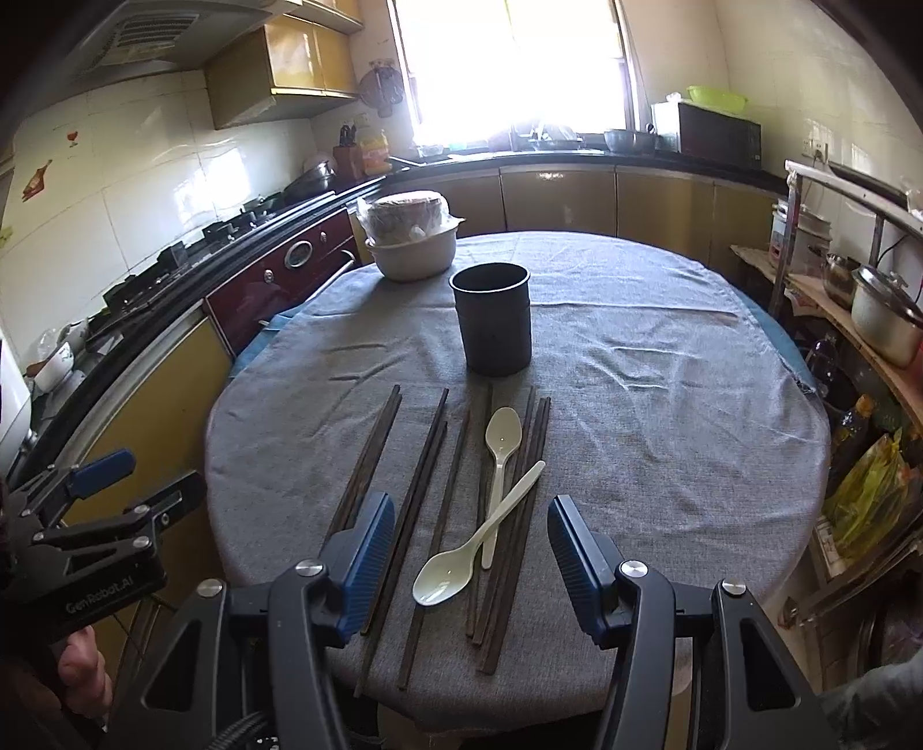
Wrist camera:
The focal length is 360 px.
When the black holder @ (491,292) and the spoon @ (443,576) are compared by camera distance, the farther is the black holder.
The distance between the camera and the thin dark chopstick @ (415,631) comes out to 0.20 m.
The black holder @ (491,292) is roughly 0.07 m across.
